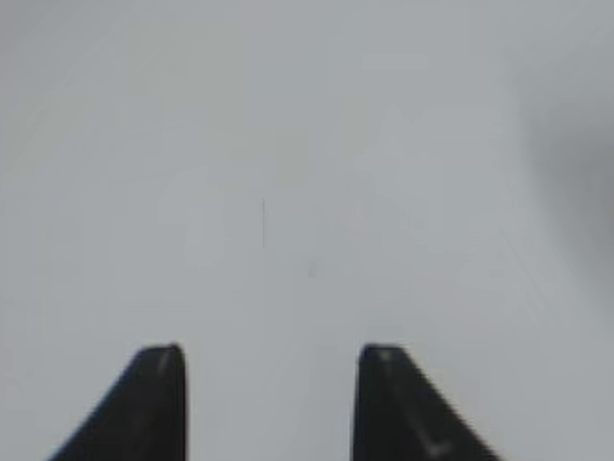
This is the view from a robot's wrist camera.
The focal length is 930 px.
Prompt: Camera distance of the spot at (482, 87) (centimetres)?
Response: 53.7 centimeters

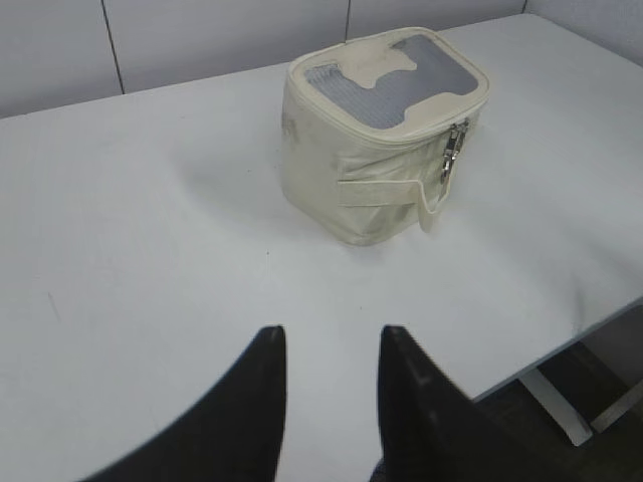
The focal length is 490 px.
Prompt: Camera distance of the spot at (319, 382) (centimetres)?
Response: 38.0 centimeters

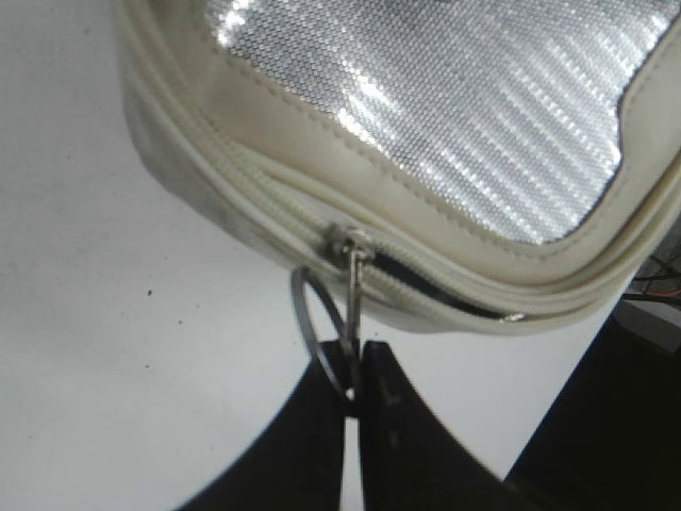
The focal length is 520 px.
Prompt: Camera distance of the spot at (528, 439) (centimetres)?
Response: 30.5 centimeters

